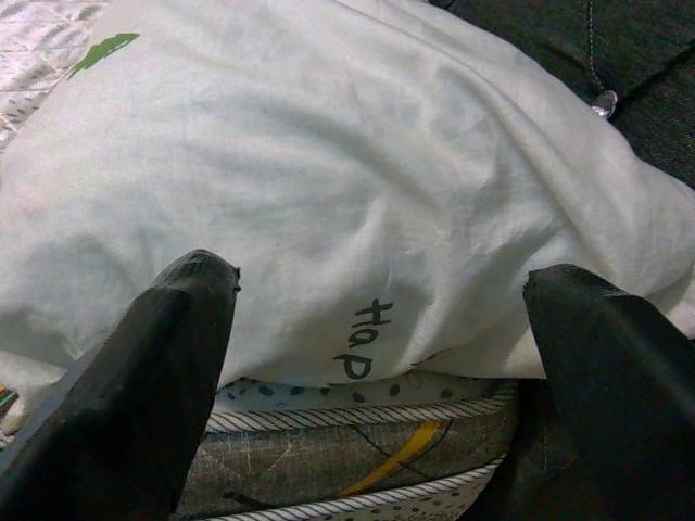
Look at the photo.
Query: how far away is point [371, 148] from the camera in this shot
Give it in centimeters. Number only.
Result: 19.2
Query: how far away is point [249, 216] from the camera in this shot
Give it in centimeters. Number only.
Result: 19.2
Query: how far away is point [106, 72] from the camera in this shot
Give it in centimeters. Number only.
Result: 23.2
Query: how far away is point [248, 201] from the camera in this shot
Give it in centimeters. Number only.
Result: 19.2
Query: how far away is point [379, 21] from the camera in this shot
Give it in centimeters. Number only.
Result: 22.1
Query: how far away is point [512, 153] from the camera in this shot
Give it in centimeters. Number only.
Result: 18.8
